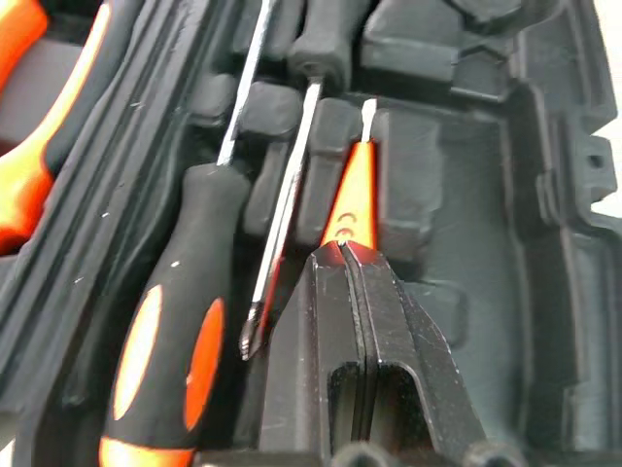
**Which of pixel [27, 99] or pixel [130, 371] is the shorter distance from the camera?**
It's pixel [130, 371].

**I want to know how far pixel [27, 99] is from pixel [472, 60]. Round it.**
Around 15 centimeters, point to point.

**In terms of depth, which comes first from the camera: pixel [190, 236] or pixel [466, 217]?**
That would be pixel [190, 236].

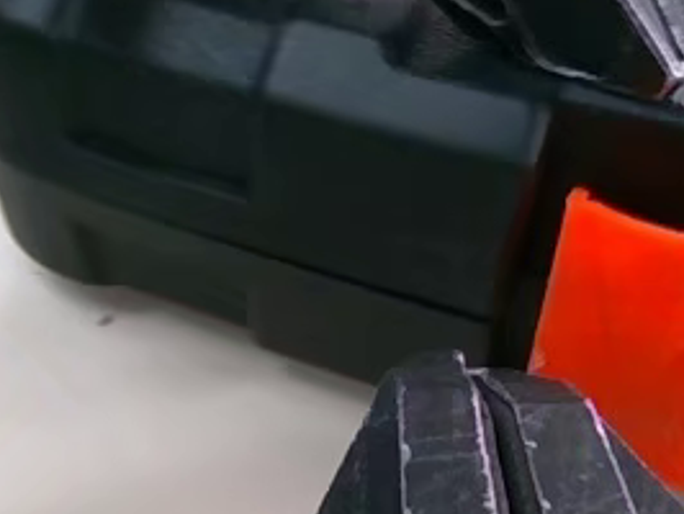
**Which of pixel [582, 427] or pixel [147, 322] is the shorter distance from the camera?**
It's pixel [582, 427].

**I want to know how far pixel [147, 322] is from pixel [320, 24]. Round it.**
Around 7 centimeters, point to point.

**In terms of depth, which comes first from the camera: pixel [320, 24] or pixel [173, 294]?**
That would be pixel [320, 24].

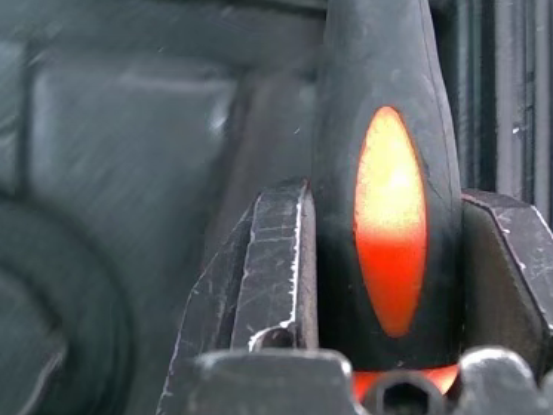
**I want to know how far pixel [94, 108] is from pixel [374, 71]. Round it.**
Around 5 centimeters, point to point.

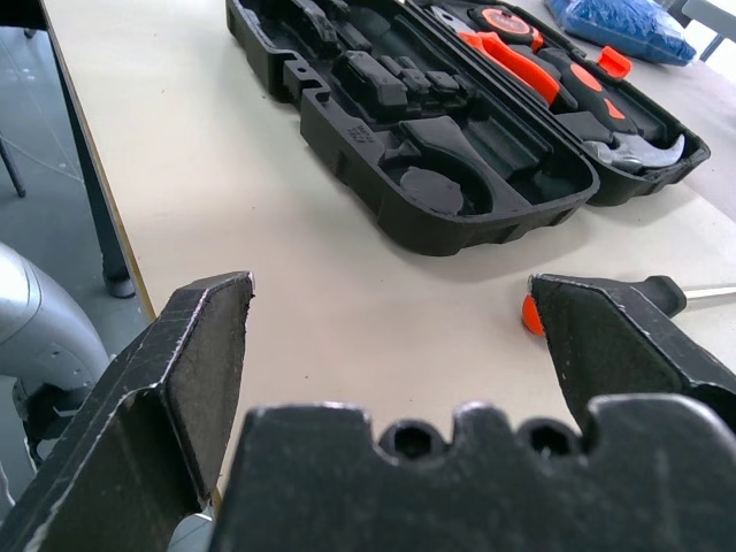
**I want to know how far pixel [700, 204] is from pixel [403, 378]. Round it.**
Around 32 centimeters, point to point.

